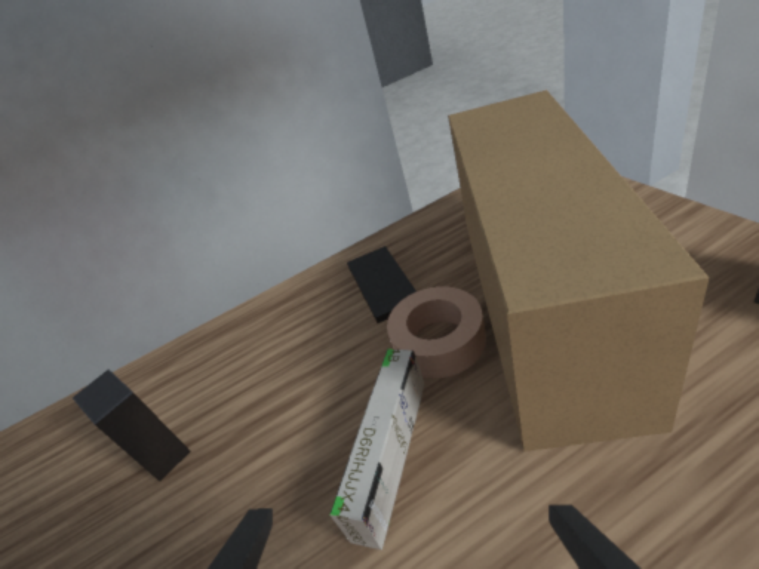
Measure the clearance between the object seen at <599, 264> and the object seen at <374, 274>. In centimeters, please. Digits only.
4
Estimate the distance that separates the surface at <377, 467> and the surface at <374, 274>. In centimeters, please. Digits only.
16
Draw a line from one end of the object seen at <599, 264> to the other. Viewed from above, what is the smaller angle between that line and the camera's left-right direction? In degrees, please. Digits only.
90
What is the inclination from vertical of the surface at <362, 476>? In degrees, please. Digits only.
90
